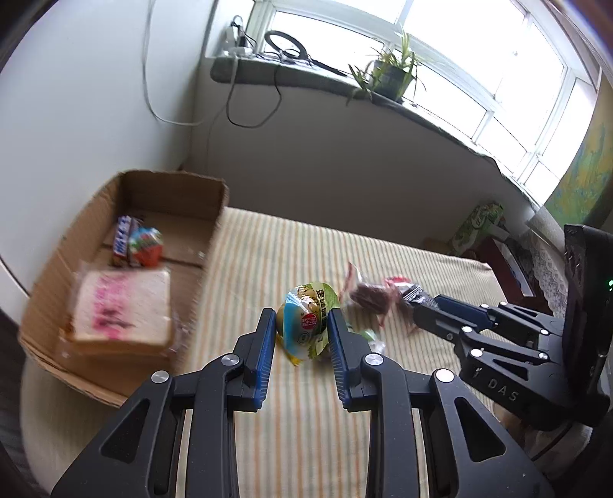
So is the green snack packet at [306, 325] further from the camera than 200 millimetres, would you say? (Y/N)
N
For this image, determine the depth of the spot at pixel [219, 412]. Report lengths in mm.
Its depth is about 52 millimetres.
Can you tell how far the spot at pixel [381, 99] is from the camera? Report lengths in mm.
Close to 515 millimetres.
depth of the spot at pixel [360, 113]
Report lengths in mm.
548 millimetres.
